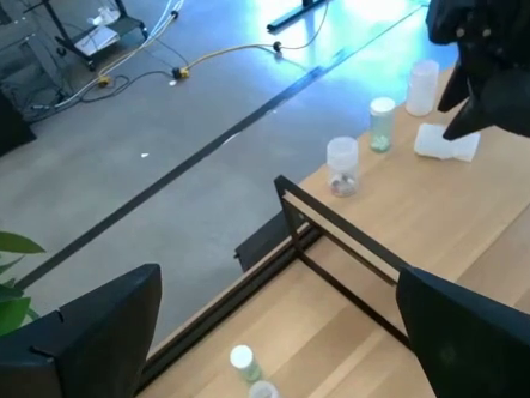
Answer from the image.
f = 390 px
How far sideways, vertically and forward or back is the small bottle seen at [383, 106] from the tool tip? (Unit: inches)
5.5 in to the right, 1.1 in up and 13.5 in forward in the hand's frame.
